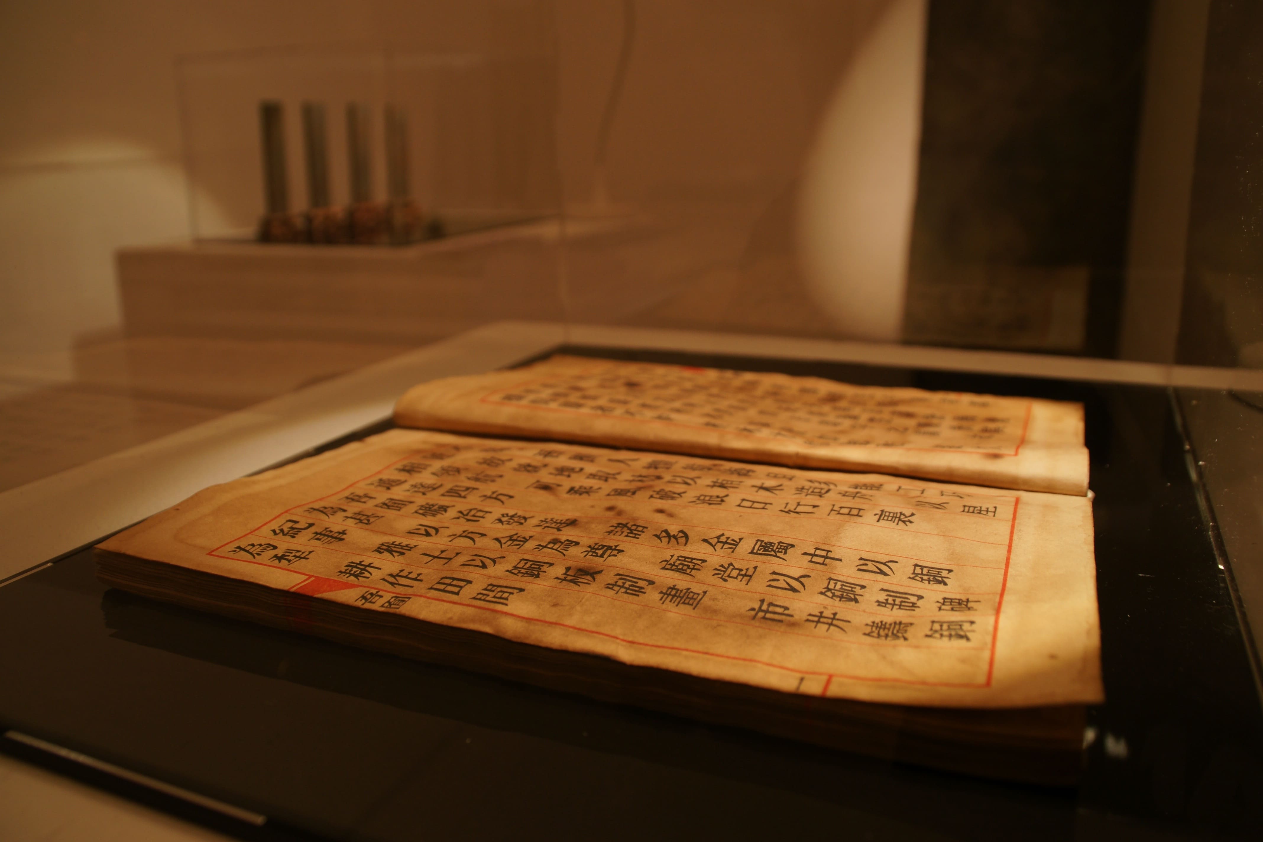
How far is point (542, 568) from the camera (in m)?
0.305
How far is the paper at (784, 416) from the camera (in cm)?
43.6
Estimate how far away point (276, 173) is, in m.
1.421
